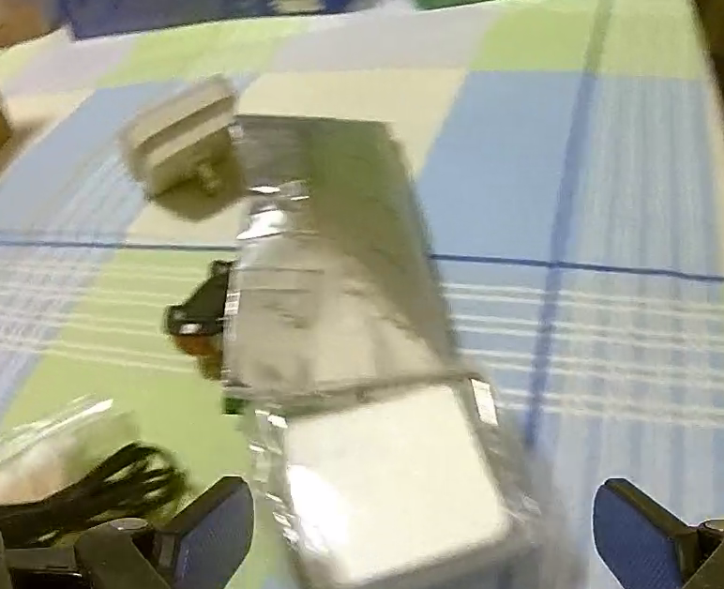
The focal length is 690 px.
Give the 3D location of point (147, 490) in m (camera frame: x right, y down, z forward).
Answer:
(-0.074, 0.066, 0.226)

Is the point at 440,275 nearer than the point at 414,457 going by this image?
No

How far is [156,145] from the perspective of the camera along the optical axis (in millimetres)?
335

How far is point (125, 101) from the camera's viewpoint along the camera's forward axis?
19.03 inches

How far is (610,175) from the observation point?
1.076 feet

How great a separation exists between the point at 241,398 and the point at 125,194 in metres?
0.221

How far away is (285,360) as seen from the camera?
8.96 inches

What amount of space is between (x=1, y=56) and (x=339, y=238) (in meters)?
0.579

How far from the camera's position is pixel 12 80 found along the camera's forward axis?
576 mm

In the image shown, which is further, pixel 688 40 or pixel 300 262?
pixel 688 40

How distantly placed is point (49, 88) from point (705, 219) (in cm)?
50.9

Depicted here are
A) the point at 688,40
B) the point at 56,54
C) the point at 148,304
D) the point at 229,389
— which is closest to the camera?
the point at 229,389

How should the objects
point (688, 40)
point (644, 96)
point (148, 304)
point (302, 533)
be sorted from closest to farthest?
point (302, 533) → point (148, 304) → point (644, 96) → point (688, 40)

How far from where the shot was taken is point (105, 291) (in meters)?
0.334

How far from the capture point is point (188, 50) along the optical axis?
1.718 feet

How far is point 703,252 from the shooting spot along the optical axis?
11.03 inches

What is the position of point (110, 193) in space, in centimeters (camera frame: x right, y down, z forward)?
(-15.1, -6.1, 39.8)

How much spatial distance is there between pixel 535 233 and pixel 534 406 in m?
0.096

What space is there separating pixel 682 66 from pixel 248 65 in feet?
0.973

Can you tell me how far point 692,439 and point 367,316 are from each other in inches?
4.77

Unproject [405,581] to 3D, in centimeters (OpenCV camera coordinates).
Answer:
(1.0, 7.3, 16.8)

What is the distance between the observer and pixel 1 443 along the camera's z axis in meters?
0.272

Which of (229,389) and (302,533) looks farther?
(229,389)
